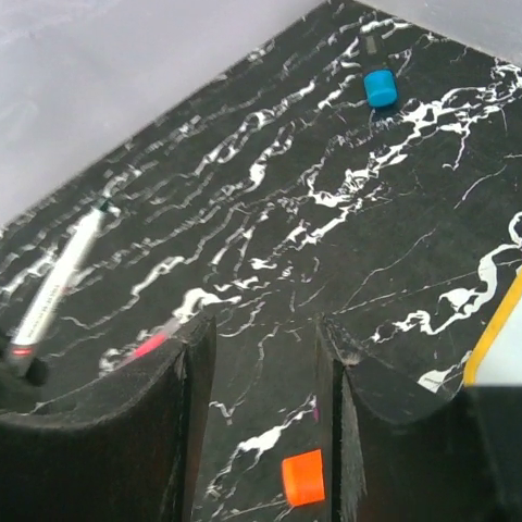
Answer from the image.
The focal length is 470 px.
Tell me if the orange cap near (302, 476) is further right than the fingers.
[A] No
[B] Yes
[B]
how far left or right do the fingers have to go to be in line with the blue cap near (380, 88)
[A] 9.6 cm to the right
[B] 9.6 cm to the left
[A]
How far in the gripper's pointing direction does the blue cap near (380, 88) lie beyond the fingertips?
[A] 31.0 cm
[B] 21.7 cm
[A]
